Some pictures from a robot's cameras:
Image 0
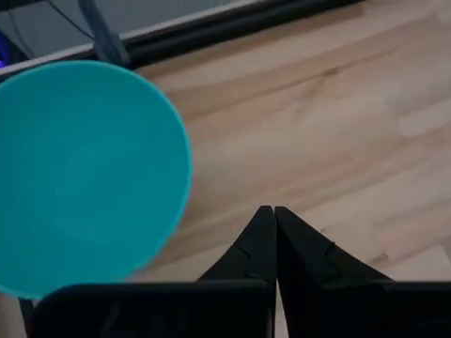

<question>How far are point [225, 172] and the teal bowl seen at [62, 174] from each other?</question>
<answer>I'd say 0.130 meters.</answer>
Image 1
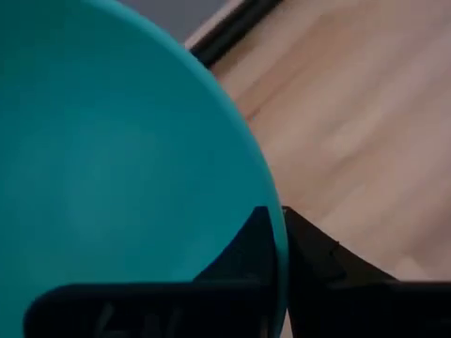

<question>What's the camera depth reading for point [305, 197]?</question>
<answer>I'd say 0.274 meters.</answer>
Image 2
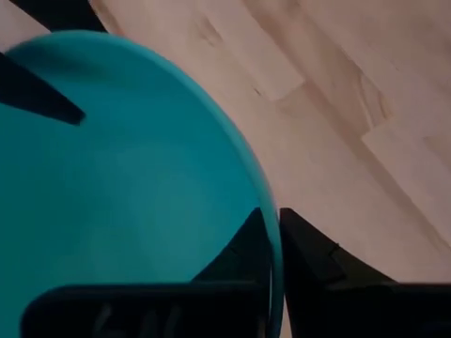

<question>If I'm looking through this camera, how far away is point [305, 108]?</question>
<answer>Point [305, 108] sits about 0.313 meters away.</answer>
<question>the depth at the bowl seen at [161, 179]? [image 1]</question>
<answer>About 0.127 meters from the camera.</answer>
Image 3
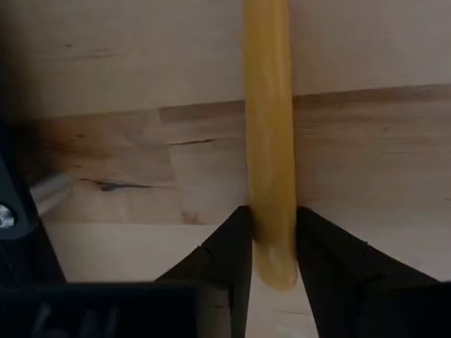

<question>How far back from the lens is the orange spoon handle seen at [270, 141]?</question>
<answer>The camera is 0.088 meters from the orange spoon handle seen at [270, 141].</answer>
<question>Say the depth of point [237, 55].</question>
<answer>0.092 meters or so.</answer>
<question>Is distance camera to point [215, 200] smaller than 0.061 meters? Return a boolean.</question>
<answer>false</answer>
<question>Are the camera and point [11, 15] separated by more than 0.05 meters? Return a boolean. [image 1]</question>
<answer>true</answer>
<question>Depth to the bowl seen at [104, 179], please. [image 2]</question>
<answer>About 0.153 meters from the camera.</answer>
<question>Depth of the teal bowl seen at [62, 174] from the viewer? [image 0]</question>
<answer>0.248 meters or so.</answer>
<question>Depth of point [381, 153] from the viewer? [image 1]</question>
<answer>That's 0.266 meters.</answer>
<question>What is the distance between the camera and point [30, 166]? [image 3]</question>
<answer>Estimated at 0.135 meters.</answer>
